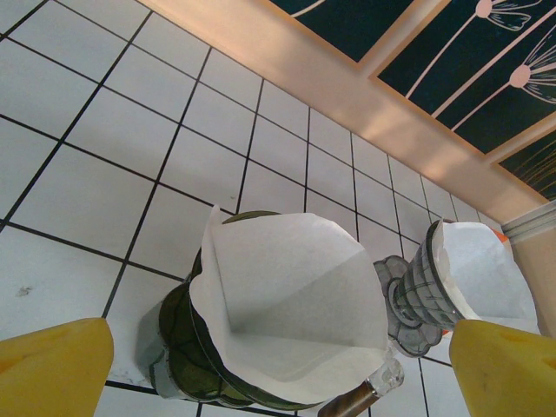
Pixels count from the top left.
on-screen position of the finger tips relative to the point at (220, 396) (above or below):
above
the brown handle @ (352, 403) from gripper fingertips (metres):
0.252
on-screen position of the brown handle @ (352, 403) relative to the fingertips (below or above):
below
